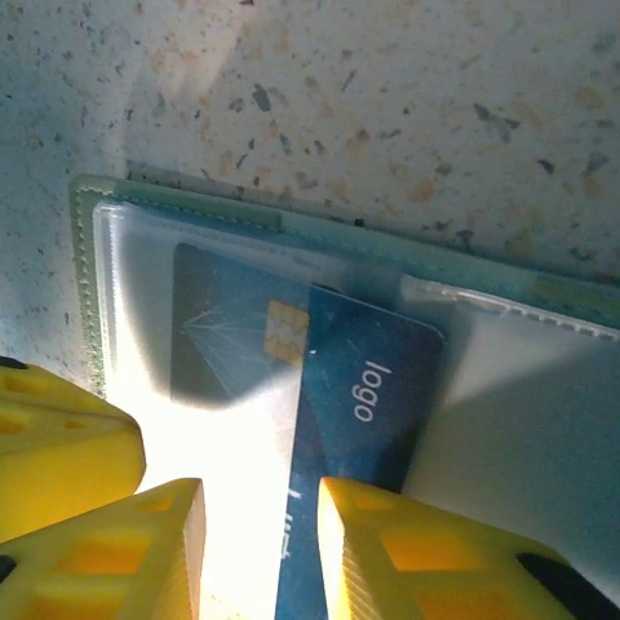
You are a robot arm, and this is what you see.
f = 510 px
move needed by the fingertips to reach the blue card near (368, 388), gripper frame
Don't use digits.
right: two centimetres, up: two centimetres and forward: zero centimetres
